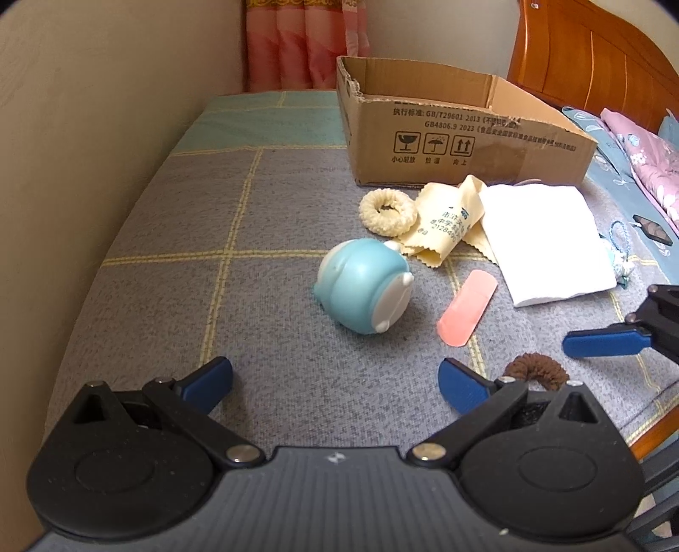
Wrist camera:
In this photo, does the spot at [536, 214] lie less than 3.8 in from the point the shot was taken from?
no
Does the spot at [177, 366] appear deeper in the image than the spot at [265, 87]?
no
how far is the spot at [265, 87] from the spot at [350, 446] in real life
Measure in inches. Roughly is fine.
32
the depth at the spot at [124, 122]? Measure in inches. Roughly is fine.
9
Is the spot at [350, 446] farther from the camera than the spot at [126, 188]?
no
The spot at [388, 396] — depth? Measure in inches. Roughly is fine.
6
